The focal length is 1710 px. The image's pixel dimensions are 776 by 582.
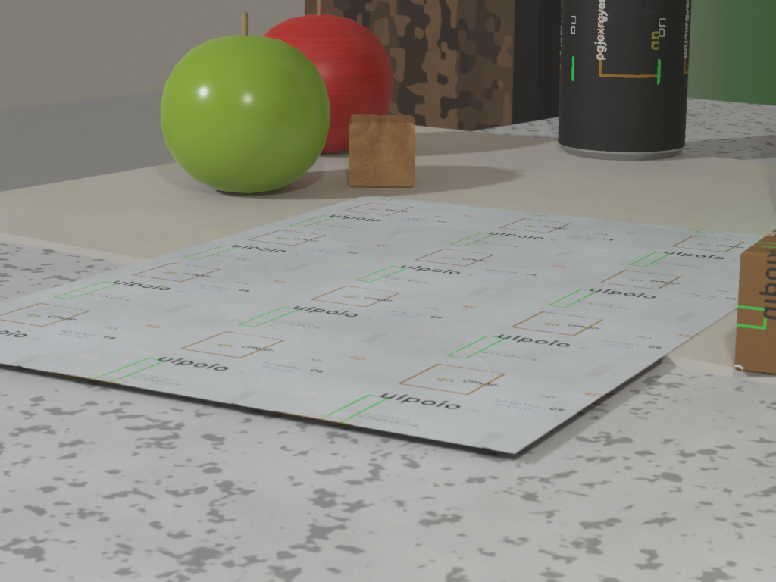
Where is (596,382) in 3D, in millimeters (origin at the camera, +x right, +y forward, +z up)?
(57, 471, -25)

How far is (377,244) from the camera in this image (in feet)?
2.148

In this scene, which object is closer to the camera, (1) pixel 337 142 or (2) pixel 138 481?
(2) pixel 138 481

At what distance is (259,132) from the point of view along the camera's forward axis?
72.9 cm

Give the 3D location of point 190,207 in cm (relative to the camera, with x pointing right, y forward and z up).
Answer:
(-8.5, 73.1, 3.6)

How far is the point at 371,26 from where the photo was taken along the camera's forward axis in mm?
2606

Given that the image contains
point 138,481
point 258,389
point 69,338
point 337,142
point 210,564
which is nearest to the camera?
point 210,564

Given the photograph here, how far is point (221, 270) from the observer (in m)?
0.607

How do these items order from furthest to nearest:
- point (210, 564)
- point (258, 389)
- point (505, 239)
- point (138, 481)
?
point (505, 239) → point (258, 389) → point (138, 481) → point (210, 564)

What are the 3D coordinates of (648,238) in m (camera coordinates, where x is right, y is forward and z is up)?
(0.102, 0.670, 0.021)

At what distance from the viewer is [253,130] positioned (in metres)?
0.728

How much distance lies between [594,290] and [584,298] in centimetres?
1.2

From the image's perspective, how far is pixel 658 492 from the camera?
0.393 metres

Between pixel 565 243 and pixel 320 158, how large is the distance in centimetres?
23.9

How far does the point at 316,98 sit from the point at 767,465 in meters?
0.377

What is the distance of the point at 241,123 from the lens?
0.727 m

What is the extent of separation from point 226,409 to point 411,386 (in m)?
0.051

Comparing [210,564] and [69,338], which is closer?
[210,564]

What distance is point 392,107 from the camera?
2606 mm

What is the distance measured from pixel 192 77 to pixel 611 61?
0.232 m

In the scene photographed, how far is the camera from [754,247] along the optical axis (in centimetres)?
48.1

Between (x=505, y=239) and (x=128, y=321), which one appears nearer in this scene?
(x=128, y=321)

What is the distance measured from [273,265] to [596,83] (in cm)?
30.2
